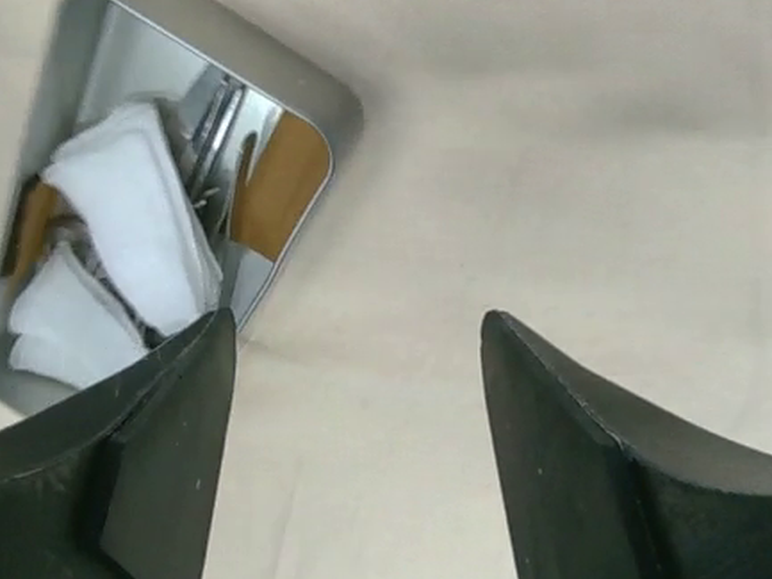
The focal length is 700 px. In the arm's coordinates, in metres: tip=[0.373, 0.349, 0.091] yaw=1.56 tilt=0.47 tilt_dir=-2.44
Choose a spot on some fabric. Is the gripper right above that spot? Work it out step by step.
Fabric: pixel (621, 29)
Where the gripper would land: (431, 195)
Offset right in the image ≈ 0.043 m
Offset up in the image ≈ 0.051 m
Image right, in the arm's axes = (cos(yaw), sin(yaw)) = (cos(1.56), sin(1.56)) = (0.011, 1.000)
Image up, in the arm's axes = (-sin(yaw), cos(yaw)) = (-1.000, 0.011)
Move = offset right × image right + offset up × image up = 0.043 × (0.011, 1.000) + 0.051 × (-1.000, 0.011) = (-0.051, 0.044) m
Goal = tip + move = (0.373, 0.349) + (-0.051, 0.044) = (0.322, 0.393) m
Length of the move = √((-0.051)² + 0.044²) = 0.067 m
Lined up (within 0.02 m)? 0.067 ≥ 0.02, so no
